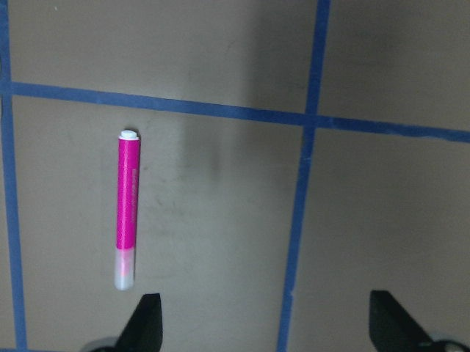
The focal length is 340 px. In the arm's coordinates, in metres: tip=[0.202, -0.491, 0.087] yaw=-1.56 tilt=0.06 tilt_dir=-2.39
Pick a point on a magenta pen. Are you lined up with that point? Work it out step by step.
Magenta pen: pixel (129, 143)
Spot straight below the gripper: (246, 221)
Gap right in the image ≈ -0.089 m
Gap up in the image ≈ 0.068 m
Image right, in the arm's axes = (cos(yaw), sin(yaw)) = (cos(-1.56), sin(-1.56)) = (0.011, -1.000)
Image up, in the arm's axes = (-sin(yaw), cos(yaw)) = (1.000, 0.011)
Move = gap right × image right + gap up × image up = -0.089 × (0.011, -1.000) + 0.068 × (1.000, 0.011) = (0.067, 0.090) m
Goal = tip + move = (0.202, -0.491) + (0.067, 0.090) = (0.269, -0.401) m
Length of the move = √(0.067² + 0.090²) = 0.112 m
Lined up (within 0.02 m)? 0.112 ≥ 0.02, so no
